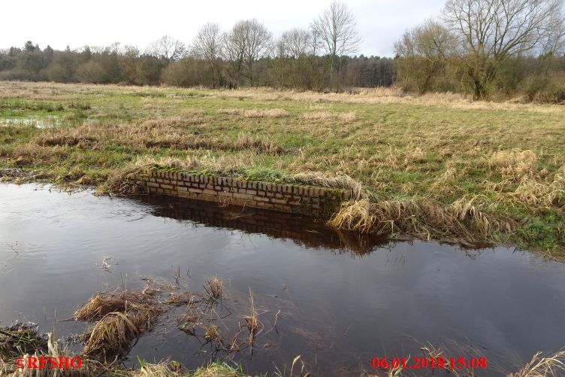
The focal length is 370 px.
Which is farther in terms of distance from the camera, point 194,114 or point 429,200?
point 194,114

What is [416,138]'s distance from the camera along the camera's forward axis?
1223 cm

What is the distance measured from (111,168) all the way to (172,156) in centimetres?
151

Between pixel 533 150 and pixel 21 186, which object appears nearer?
pixel 21 186

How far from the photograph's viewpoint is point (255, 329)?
11.8ft

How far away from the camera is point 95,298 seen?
12.3ft

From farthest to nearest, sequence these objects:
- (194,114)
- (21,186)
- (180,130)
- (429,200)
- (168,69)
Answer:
(168,69)
(194,114)
(180,130)
(21,186)
(429,200)

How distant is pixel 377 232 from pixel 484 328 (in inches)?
94.9

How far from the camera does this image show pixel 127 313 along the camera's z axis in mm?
3576

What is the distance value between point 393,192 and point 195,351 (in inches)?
204

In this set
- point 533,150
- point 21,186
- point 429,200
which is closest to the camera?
point 429,200

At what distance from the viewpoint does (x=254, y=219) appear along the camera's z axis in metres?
6.57

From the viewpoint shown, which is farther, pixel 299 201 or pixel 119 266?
pixel 299 201

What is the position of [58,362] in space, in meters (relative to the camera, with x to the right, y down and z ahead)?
(-1.70, 1.31, 2.78)

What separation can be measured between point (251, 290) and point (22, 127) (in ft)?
42.3

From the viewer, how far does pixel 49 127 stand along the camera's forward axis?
42.8 feet

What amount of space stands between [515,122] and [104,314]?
18616 mm

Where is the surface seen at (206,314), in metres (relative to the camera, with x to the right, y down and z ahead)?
(-0.78, 1.31, 3.80)

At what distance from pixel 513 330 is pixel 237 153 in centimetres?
773

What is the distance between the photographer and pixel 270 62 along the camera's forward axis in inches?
1914

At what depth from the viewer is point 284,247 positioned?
555 cm

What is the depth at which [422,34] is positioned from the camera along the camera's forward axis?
34.5m

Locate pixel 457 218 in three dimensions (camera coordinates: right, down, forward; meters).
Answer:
(2.90, 0.50, 6.09)
